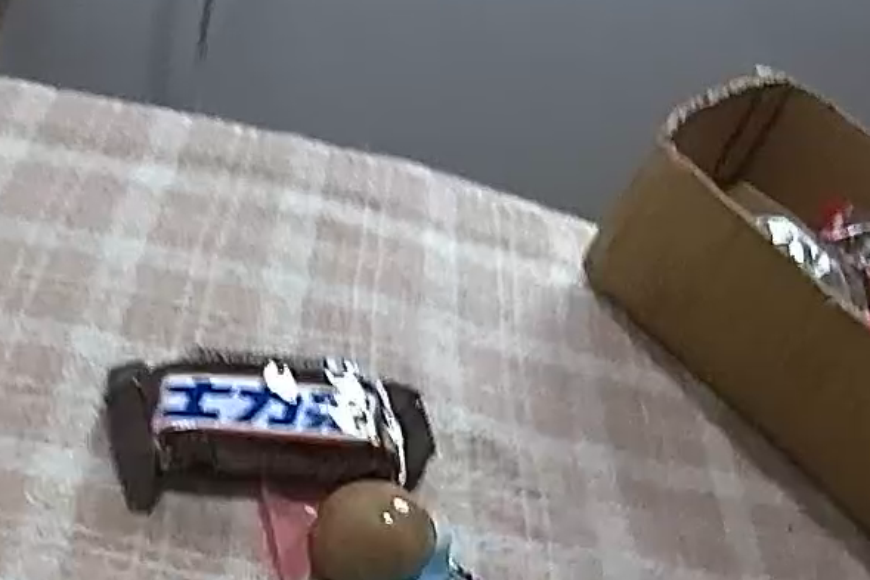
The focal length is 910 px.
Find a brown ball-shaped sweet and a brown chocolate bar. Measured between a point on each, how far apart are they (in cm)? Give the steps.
Brown ball-shaped sweet: pixel (372, 537), depth ≈ 20.1 cm
Brown chocolate bar: pixel (307, 424), depth ≈ 21.2 cm
Difference in the image plane ≈ 2.9 cm
Depth difference = 21.2 − 20.1 = 1.1 cm
Total distance = √(difference in the image plane² + depth difference²) = √(2.9² + 1.1²) = 3.1 cm
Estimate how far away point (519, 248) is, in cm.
31.2
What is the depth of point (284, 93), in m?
0.72
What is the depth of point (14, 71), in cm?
70.8
